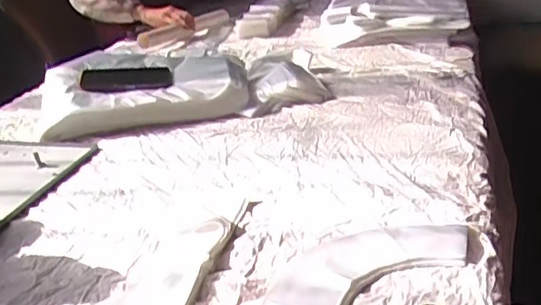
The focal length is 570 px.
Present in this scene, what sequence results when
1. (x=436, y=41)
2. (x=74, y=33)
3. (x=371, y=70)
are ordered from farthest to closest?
(x=74, y=33), (x=436, y=41), (x=371, y=70)

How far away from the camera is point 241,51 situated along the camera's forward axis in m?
1.390

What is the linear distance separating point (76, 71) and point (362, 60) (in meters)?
0.584

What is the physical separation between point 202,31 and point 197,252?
3.552 ft

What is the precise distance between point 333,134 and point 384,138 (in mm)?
80

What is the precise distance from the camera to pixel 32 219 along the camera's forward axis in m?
0.750

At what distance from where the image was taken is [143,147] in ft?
3.000

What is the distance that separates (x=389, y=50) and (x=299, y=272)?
2.677 feet

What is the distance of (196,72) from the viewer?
107.4 centimetres

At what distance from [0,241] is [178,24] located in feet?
3.000

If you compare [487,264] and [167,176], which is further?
[167,176]

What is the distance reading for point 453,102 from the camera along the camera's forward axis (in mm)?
944

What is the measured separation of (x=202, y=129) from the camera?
94.8 centimetres

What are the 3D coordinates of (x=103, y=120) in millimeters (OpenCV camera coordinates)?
(-287, -55, 974)

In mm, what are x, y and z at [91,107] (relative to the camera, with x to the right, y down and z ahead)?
(-304, -76, 963)

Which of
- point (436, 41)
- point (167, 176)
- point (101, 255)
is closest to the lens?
point (101, 255)

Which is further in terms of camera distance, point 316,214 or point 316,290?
point 316,214

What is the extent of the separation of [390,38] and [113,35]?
85.9 centimetres

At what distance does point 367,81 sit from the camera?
1093 millimetres

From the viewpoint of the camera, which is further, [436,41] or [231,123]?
[436,41]

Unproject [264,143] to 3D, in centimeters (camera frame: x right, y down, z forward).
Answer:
(-1.0, -1.4, 87.0)

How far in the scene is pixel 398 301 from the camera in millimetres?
533

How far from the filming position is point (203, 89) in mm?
1000
